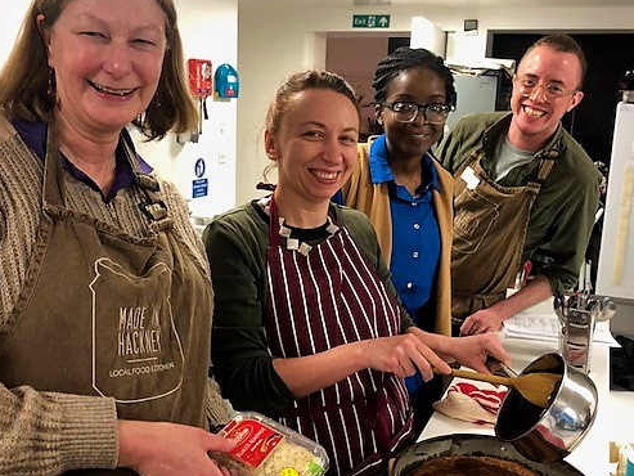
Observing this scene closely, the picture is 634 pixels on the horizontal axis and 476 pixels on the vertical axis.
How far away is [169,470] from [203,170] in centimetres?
358

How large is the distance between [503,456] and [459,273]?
1.15 meters

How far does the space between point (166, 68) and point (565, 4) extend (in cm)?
463

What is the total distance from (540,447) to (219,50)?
3.82m

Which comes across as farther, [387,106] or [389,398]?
[387,106]

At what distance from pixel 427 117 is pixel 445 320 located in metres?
0.52

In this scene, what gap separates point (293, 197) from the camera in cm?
132

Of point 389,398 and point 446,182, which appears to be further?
point 446,182

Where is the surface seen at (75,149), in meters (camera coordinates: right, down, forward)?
(-0.34, -0.13, 0.97)

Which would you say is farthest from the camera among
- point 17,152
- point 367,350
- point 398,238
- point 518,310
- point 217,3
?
point 217,3

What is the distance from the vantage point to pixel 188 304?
3.34 feet

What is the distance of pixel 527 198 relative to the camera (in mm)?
2122

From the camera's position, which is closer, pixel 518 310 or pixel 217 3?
pixel 518 310

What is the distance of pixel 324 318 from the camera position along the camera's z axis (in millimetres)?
1241

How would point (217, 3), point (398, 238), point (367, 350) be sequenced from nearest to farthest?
point (367, 350), point (398, 238), point (217, 3)

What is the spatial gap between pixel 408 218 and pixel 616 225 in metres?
2.89

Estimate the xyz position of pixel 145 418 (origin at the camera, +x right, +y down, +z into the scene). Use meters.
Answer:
(-0.24, 0.25, 0.93)

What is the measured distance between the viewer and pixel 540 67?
2069 millimetres

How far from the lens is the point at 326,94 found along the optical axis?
1.31 metres

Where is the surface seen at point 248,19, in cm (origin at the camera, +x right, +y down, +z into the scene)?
(-61, -195, 607)

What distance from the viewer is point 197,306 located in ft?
3.41

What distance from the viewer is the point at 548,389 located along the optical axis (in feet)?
3.59

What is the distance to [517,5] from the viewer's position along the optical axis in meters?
5.14
